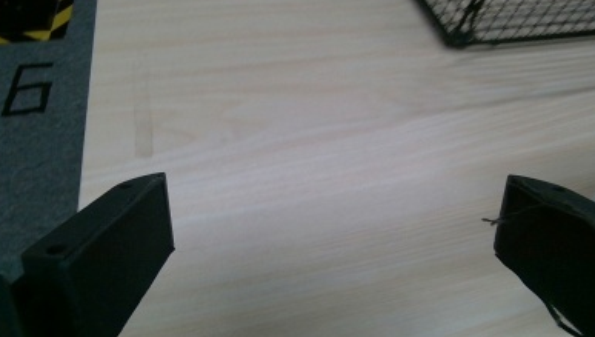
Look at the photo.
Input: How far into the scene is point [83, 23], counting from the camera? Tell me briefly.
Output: Roughly 109.2cm.
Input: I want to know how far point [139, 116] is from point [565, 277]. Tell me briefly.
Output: Around 20.8cm, point to point.
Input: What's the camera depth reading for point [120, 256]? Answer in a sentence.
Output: That's 6.7cm.
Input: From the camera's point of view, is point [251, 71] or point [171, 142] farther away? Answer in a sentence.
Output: That would be point [251, 71].
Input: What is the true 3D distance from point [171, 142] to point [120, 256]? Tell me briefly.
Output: Somewhere around 13.5cm.
